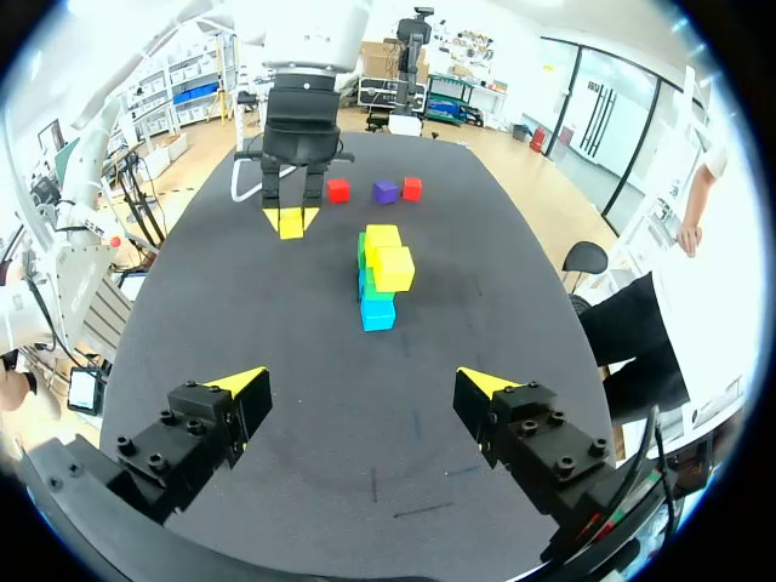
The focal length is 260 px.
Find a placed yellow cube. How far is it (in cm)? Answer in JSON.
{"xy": [289, 221], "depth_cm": 30.6}
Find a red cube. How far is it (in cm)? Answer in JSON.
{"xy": [414, 187], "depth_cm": 41.7}
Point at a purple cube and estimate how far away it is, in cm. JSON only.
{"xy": [386, 190], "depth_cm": 40.0}
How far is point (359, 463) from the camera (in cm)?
18.7
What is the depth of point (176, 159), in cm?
213.3
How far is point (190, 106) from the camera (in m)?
2.574
